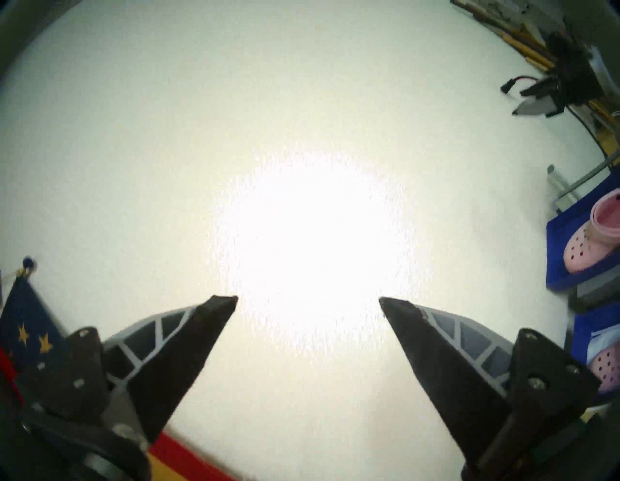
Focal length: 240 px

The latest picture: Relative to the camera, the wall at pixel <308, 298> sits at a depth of 0.321 m.
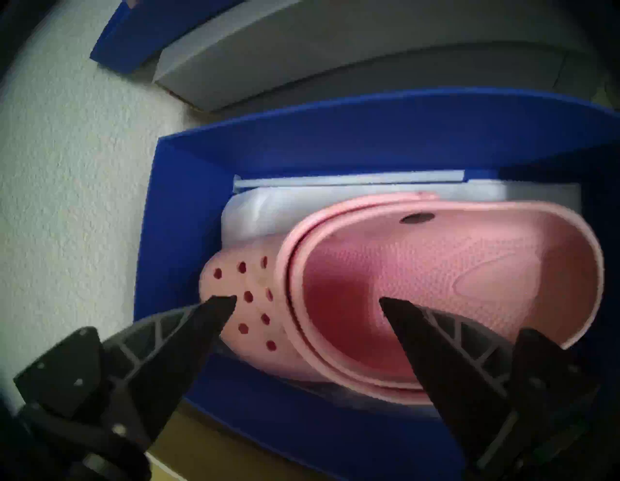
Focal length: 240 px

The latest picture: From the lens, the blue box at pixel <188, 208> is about 0.180 m away.
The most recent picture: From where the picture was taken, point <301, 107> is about 0.105 m away.
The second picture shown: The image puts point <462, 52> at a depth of 0.098 m.
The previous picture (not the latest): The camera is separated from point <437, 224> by 0.400 m.
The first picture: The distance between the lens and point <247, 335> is 0.292 m.
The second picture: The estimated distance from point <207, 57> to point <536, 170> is 0.204 m.
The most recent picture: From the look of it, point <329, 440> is 0.102 m from the camera.
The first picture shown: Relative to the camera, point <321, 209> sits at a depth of 0.373 m.
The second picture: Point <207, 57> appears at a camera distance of 0.113 m.
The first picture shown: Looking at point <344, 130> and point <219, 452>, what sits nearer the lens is point <219, 452>.
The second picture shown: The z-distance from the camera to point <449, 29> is 0.085 m.
